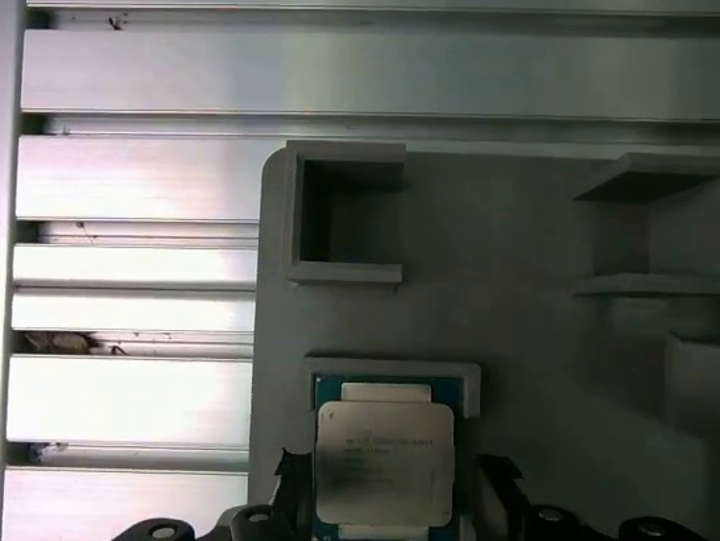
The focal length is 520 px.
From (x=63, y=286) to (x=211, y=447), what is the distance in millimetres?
79

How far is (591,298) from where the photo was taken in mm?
177

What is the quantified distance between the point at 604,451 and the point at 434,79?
0.143 m

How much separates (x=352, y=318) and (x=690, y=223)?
0.358 ft

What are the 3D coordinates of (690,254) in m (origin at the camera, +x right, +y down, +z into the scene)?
(0.100, -0.005, 0.156)

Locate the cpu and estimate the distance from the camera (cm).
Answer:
(385, 458), 16.1 cm

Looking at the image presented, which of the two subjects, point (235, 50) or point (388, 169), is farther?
point (235, 50)

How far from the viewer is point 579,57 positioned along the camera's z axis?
188 mm

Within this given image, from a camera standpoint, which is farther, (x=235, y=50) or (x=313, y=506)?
(x=235, y=50)

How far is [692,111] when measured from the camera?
0.186 meters

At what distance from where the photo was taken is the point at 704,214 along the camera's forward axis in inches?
5.89

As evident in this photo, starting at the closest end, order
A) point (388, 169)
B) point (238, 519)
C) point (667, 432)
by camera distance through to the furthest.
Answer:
point (238, 519) → point (388, 169) → point (667, 432)

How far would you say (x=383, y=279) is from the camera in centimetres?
14.2

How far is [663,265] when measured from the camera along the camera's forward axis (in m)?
0.170

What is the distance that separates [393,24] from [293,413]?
144mm

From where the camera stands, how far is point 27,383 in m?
0.186

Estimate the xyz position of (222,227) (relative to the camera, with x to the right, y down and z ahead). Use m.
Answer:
(-0.049, -0.015, 0.188)

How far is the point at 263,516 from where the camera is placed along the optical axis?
0.369 feet
